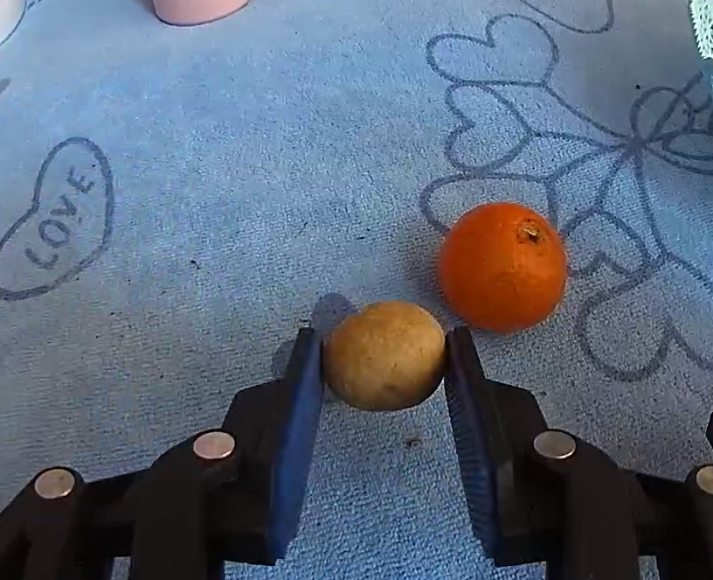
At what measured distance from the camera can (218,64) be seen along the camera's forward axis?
24.9 cm

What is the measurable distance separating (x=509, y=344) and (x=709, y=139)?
0.156 m

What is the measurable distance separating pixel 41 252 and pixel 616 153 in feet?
0.790

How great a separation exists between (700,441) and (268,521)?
136 millimetres

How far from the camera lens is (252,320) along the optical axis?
0.171 m

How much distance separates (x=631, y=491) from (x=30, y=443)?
6.50 inches

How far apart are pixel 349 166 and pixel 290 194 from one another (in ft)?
0.087

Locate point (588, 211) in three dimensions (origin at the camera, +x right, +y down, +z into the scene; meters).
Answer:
(0.089, -0.028, 0.190)

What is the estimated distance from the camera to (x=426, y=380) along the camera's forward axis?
0.385ft

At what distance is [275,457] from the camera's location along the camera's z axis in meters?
0.084

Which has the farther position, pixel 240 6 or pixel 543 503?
pixel 240 6

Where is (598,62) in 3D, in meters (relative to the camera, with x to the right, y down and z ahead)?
(0.127, -0.115, 0.242)

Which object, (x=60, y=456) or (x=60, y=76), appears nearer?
(x=60, y=456)

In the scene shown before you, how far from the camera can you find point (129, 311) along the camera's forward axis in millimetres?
173

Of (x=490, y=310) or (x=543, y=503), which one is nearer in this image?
(x=543, y=503)

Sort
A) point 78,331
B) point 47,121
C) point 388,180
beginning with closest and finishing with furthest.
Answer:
1. point 78,331
2. point 388,180
3. point 47,121

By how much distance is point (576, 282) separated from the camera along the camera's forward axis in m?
0.174

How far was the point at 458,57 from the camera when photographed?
0.243 meters

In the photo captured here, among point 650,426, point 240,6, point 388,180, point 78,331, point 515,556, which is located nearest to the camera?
point 515,556

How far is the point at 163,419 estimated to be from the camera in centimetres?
15.3

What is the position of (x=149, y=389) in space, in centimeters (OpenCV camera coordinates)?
(-6.4, 3.3, 15.8)

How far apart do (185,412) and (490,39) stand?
227 mm

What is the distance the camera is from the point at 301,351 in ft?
0.384
